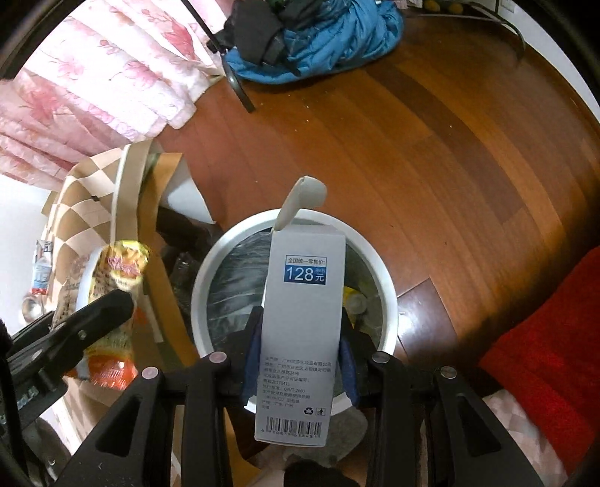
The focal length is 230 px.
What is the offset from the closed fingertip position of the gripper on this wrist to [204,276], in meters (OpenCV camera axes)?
(-0.119, -0.009, 0.147)

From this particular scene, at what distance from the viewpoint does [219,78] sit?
2.542 feet

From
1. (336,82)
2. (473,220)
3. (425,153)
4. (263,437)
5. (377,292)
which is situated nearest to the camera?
(263,437)

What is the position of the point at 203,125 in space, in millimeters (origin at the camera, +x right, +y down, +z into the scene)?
(-363, -497, 735)

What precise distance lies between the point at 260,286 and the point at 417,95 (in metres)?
0.677

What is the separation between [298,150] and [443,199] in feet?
1.279

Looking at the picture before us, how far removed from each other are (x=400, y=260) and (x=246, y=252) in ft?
1.081

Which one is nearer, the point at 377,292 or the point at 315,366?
the point at 315,366

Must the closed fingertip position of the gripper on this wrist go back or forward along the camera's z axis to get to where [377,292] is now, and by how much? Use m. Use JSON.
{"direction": "forward", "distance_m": 0.103}

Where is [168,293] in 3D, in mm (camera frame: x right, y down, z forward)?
(-202, 60, 316)

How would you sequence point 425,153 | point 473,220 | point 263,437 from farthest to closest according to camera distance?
point 425,153
point 473,220
point 263,437

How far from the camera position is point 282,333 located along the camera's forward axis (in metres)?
0.099

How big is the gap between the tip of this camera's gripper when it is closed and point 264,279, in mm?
263

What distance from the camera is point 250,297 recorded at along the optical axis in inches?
14.33

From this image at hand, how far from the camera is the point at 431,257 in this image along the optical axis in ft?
1.451

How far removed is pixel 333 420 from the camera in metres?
0.387

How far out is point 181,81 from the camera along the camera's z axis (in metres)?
0.678

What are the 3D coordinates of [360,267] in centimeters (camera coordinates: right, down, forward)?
(7.1, 1.5, 25.9)

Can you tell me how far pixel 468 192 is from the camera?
0.428 meters

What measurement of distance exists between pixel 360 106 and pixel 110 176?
0.632m

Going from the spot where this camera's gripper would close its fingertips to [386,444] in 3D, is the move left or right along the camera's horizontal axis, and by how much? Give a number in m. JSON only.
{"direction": "right", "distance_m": 0.022}

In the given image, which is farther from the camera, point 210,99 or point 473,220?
point 210,99

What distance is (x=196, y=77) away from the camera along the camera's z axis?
28.16 inches

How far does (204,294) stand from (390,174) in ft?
1.543

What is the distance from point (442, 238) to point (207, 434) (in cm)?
52.9

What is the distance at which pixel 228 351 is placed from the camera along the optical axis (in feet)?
0.266

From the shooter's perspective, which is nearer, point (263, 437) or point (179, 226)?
point (263, 437)
